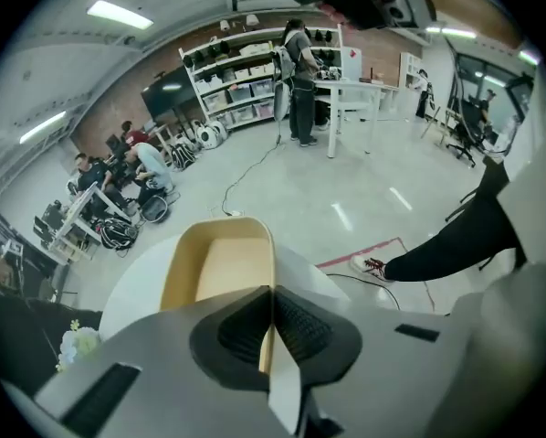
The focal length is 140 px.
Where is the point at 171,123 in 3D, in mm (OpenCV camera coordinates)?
(-2436, -2285, 2432)

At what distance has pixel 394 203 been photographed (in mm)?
969

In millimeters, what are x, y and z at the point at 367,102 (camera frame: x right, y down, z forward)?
(948, -1145, 962)

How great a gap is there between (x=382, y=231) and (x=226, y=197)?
144.4cm

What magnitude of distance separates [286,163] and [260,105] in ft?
5.575

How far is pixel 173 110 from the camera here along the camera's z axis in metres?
2.173

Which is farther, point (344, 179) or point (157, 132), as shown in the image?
point (157, 132)

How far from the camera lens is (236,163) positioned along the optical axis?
1.749m

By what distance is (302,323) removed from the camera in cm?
7.1

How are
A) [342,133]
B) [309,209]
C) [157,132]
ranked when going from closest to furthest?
[309,209] < [342,133] < [157,132]

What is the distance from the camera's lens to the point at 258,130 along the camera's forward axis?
226.6 cm

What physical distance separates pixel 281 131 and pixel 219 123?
123.3 cm

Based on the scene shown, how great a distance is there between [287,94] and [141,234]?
2.378 metres

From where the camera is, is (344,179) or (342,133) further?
(342,133)

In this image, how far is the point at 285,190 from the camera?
4.241ft

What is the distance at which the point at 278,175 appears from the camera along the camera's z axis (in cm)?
143.8

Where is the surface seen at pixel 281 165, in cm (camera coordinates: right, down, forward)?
(10.2, -62.3, 152.4)

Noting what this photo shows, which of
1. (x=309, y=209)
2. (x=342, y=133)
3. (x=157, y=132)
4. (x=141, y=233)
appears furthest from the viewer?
(x=157, y=132)

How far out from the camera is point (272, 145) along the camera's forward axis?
182.5 centimetres

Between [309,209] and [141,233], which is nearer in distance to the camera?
[309,209]

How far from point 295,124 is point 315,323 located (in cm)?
204.8

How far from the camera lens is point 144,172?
1.315 meters

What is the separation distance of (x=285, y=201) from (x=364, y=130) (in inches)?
73.26
